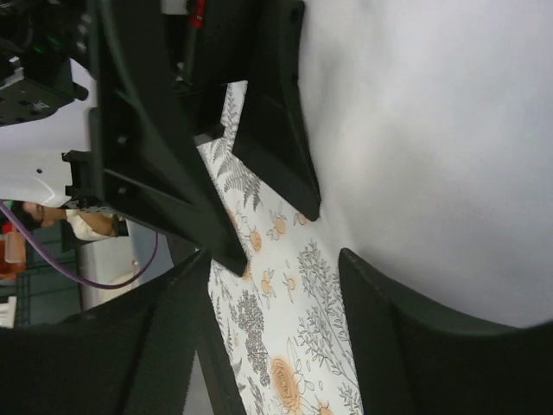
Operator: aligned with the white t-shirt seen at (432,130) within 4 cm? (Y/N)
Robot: N
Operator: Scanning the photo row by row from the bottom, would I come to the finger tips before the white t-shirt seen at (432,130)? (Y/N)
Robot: Y
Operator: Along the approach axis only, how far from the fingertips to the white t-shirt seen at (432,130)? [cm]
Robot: 3.3
